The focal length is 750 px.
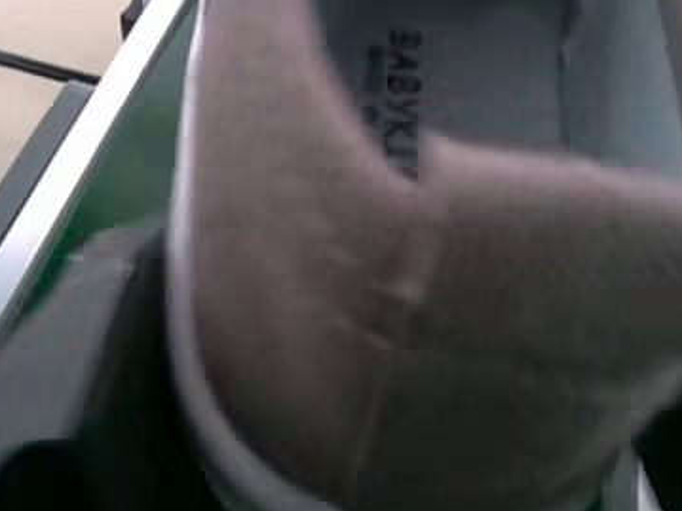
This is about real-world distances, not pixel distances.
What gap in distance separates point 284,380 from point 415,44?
69 millimetres

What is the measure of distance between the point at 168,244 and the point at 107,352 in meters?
0.03

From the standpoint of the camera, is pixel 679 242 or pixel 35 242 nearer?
pixel 679 242

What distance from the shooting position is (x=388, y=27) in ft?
0.38

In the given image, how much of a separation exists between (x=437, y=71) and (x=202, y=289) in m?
0.06

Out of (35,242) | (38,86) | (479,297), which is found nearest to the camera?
(479,297)

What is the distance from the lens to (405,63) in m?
0.11

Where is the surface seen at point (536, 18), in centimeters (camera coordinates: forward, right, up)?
(10.8, 2.9, 3.5)

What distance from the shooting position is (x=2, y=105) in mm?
202

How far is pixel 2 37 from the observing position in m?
0.21

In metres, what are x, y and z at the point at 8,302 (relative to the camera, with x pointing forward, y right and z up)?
(0.098, -0.044, -0.006)

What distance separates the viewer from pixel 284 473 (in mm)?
69

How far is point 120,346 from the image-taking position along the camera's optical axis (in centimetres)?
7.0

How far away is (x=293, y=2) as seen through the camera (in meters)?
0.06

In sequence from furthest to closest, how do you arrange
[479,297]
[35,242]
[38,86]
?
[38,86] → [35,242] → [479,297]

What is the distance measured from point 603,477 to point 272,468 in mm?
30

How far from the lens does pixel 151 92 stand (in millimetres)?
125

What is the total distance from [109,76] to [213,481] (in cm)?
7.8

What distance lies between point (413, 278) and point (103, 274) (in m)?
0.04

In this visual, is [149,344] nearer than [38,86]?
Yes

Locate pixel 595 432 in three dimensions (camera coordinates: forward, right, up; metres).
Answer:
(0.063, 0.021, -0.015)

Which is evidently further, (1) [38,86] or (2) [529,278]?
(1) [38,86]

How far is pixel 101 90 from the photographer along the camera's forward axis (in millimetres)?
125
